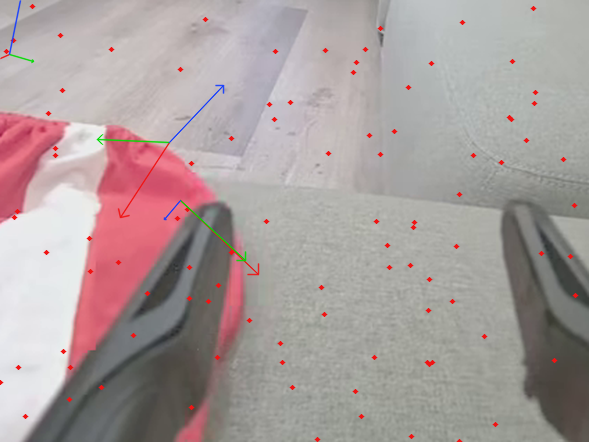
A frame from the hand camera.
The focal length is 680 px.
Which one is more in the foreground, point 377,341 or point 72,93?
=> point 377,341
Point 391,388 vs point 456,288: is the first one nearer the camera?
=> yes
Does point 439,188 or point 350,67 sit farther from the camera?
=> point 350,67
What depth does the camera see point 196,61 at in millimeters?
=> approximately 1713 mm
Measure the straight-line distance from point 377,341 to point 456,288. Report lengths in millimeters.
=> approximately 60 mm
